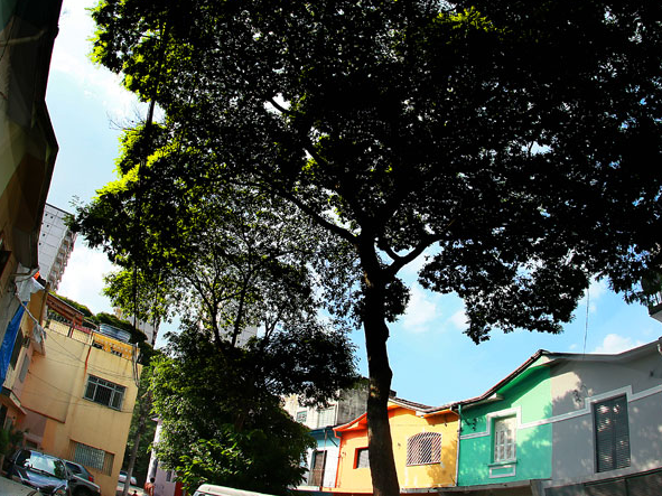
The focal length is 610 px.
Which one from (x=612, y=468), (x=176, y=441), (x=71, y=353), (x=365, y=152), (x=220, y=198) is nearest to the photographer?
(x=365, y=152)

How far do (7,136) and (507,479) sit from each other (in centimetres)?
1875

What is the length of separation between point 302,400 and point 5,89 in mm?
16087

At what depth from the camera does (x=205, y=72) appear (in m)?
11.5

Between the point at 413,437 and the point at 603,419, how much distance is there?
400 inches

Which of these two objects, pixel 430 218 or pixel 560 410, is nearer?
pixel 430 218

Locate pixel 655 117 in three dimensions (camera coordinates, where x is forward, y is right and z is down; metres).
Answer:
(10.30, 5.85, -2.36)

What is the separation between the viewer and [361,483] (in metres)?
29.6

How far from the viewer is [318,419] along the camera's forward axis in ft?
116

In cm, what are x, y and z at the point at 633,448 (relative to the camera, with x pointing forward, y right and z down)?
(1674, 866, 574)

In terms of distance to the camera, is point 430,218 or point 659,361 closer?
point 430,218

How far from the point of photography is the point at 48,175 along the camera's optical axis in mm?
9970

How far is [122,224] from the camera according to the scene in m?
13.2

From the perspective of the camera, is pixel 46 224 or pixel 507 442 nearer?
pixel 46 224

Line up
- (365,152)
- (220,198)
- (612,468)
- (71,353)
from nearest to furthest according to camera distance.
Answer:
(365,152) → (220,198) → (612,468) → (71,353)

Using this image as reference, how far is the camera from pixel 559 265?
41.2ft

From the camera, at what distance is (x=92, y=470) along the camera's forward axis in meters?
31.4

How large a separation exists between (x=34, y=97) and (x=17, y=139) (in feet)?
3.72

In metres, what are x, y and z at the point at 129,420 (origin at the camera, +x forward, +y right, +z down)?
(33.43, -10.41, 8.99)

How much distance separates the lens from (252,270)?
19649 mm

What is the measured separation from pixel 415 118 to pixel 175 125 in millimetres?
4821

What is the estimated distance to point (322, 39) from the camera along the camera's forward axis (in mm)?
10708

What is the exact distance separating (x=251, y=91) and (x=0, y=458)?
11.0 metres
